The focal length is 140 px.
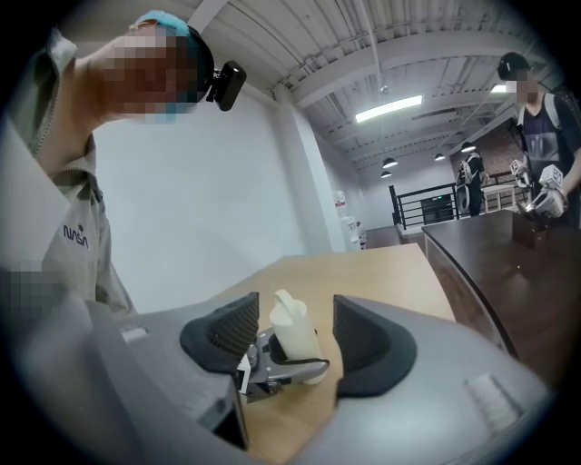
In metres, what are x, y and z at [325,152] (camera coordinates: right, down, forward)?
(0.599, -1.525, 2.476)

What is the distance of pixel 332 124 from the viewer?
93.86 inches

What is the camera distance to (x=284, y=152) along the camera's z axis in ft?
4.598

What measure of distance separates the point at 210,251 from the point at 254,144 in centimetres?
94.9

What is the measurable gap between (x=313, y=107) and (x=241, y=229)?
2318mm

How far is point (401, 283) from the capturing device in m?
0.407

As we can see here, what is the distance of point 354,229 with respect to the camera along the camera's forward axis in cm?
202.0

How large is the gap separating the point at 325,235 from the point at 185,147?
53.69 inches

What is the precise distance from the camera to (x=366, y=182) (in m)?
4.255

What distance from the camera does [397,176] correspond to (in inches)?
150.80

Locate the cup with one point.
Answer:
(295, 339)

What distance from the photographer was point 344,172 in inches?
129.70

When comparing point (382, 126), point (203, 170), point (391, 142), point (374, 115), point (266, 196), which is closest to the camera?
point (203, 170)

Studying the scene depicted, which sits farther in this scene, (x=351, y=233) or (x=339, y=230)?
(x=351, y=233)

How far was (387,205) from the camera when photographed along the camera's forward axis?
4.113 m

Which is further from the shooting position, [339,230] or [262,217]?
[339,230]

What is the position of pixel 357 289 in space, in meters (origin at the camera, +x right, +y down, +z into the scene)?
(0.246, 0.237, 0.493)

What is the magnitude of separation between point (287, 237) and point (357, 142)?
3.682 meters
